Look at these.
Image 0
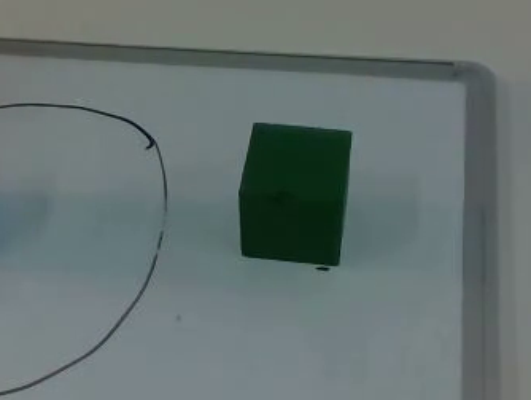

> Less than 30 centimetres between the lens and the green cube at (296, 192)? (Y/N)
N
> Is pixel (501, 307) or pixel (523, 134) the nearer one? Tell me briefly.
Pixel (501, 307) is closer to the camera.
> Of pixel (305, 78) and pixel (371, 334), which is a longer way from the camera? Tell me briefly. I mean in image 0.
Pixel (305, 78), I'd say.
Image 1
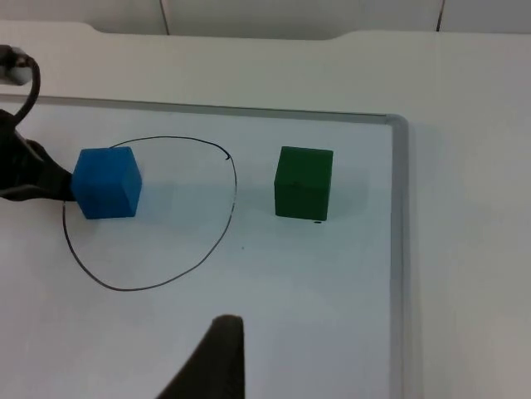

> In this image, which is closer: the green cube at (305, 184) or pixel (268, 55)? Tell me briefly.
The green cube at (305, 184).
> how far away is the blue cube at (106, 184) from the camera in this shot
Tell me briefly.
The depth is 46.6 centimetres.
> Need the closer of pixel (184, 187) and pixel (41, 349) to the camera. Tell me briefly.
It looks like pixel (41, 349) is nearer.
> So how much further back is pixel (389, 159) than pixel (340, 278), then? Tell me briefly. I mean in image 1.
Around 9.5 centimetres, I think.
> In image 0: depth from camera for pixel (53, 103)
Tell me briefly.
Maybe 58.5 centimetres.
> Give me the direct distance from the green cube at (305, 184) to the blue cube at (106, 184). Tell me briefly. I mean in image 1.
It comes to 18.2 centimetres.
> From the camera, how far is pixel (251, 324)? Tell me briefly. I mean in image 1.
Pixel (251, 324) sits about 41.7 centimetres away.
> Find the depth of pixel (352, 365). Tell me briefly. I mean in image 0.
Its depth is about 44.4 centimetres.
